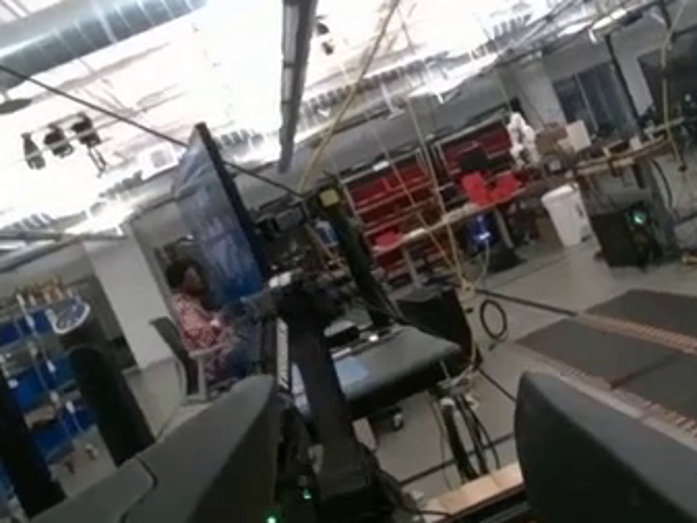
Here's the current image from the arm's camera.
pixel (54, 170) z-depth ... 4.77m.
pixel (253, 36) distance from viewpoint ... 4.93m.
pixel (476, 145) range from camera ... 5.39m.
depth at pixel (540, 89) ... 5.35m.
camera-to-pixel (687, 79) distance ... 5.03m.
